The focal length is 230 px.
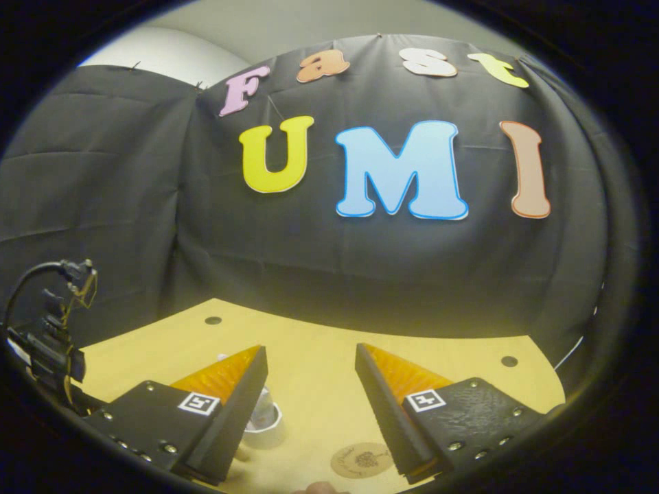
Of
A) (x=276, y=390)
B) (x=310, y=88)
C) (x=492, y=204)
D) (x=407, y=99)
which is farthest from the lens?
(x=310, y=88)

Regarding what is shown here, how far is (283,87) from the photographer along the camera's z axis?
64.5 cm

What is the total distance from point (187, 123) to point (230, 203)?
25.00 inches

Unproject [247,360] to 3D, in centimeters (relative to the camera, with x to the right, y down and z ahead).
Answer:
(-4.9, 8.0, 11.3)

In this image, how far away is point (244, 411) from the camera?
72 millimetres

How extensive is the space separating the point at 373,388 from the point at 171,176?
110.3cm

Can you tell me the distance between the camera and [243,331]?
1.678 feet

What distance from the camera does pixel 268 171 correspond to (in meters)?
0.70

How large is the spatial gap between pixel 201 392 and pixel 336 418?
0.982ft

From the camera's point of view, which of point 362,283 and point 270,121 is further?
point 270,121

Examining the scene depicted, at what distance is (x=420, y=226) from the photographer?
0.52 m

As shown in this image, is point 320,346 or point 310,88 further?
point 310,88

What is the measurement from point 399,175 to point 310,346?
20.88 inches

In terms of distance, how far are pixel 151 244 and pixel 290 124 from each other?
2.544 feet

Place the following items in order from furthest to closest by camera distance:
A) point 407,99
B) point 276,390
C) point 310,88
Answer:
point 310,88 > point 407,99 > point 276,390

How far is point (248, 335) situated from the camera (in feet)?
1.62

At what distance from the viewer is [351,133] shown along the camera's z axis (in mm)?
572

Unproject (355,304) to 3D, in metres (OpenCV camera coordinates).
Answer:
(0.078, 0.187, 0.611)

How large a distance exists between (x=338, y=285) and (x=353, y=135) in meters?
0.50

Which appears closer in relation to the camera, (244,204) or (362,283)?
(362,283)

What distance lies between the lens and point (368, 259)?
0.59 meters

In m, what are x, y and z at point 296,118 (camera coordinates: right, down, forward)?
(-0.102, -0.507, 0.639)

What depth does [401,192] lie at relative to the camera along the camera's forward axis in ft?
1.74
